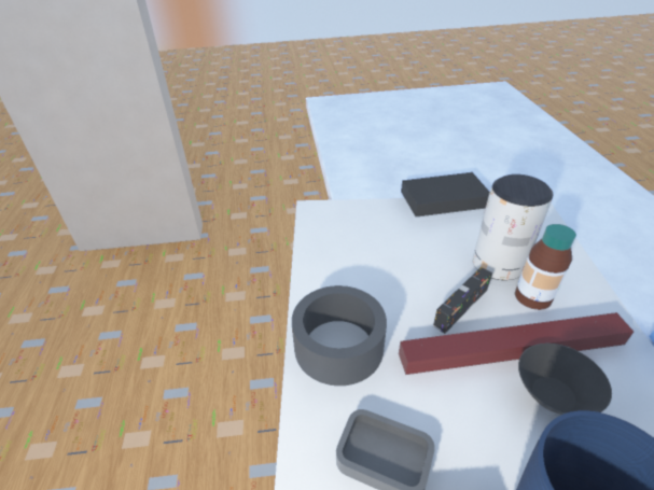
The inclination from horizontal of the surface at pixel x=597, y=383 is 58 deg.
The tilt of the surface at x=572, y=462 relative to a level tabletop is 85 deg.
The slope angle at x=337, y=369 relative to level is 90 deg.
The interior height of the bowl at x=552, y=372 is 1.1 inches.
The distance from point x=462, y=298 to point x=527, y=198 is 5.2 inches.
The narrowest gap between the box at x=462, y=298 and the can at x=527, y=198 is 0.8 inches.
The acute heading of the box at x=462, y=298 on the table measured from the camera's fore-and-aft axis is 45 deg.
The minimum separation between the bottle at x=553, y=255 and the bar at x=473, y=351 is 1.4 inches.
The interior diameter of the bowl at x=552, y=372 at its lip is 3.1 inches.
